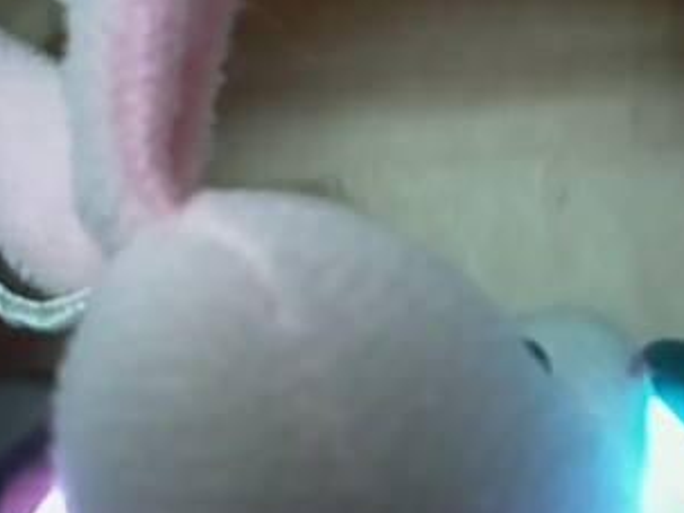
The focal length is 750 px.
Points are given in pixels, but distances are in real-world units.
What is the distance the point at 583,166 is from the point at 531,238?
1.8cm

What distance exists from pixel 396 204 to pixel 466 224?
0.015 metres

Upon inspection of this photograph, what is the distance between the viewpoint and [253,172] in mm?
159

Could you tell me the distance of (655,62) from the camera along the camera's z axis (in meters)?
0.143

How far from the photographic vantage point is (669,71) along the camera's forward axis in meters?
0.143

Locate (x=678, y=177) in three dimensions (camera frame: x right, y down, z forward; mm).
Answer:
(67, -15, 146)

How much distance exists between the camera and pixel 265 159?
0.159 m

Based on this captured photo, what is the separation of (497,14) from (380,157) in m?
0.038

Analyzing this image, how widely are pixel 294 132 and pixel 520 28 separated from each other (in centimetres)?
5.1

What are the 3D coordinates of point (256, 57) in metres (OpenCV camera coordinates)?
(-0.018, -0.041, 0.153)

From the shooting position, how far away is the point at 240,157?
6.27 inches

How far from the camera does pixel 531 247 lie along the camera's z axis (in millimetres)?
151

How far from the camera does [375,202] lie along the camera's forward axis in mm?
156

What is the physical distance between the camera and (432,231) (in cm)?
15.4

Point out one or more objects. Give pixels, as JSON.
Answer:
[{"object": "pink bunny", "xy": [323, 459]}]
